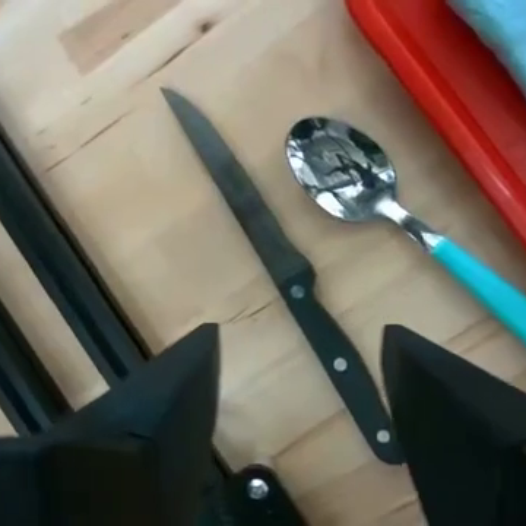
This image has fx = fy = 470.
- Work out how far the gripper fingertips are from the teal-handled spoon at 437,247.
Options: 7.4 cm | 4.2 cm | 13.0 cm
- 13.0 cm
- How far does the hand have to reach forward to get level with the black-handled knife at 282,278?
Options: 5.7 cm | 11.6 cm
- 11.6 cm
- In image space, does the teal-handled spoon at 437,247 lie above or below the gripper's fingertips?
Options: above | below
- above
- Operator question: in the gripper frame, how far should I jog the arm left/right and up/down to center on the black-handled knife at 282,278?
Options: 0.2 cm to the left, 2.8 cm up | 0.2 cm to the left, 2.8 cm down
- 0.2 cm to the left, 2.8 cm down
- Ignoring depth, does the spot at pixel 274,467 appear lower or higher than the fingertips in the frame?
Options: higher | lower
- lower
